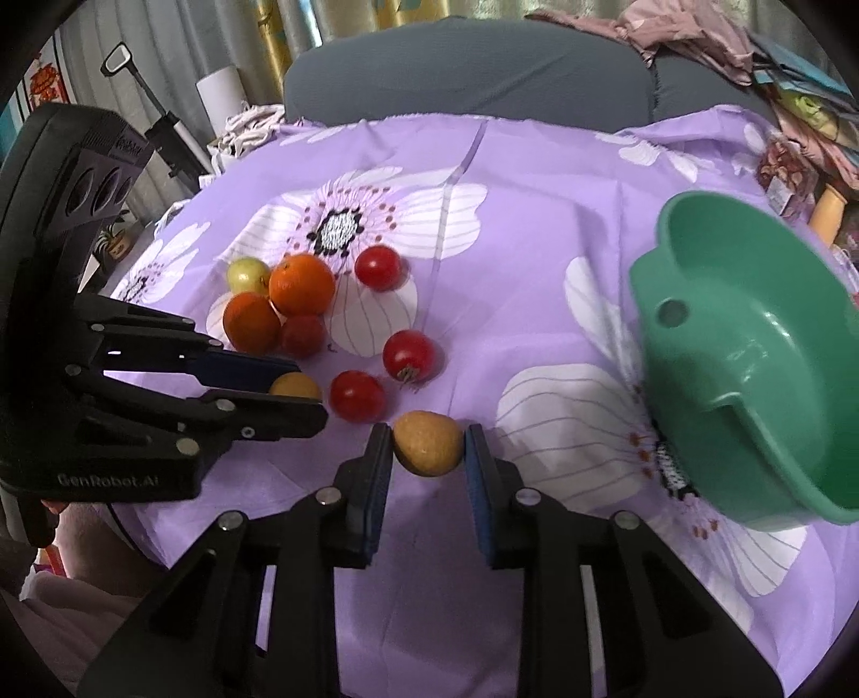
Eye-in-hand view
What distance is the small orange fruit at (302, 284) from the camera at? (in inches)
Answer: Around 7.5 in.
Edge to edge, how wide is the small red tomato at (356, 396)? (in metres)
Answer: Around 0.026 m.
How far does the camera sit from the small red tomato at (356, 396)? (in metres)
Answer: Around 0.146 m.
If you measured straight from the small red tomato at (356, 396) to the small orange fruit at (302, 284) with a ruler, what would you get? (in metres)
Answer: Around 0.089 m.
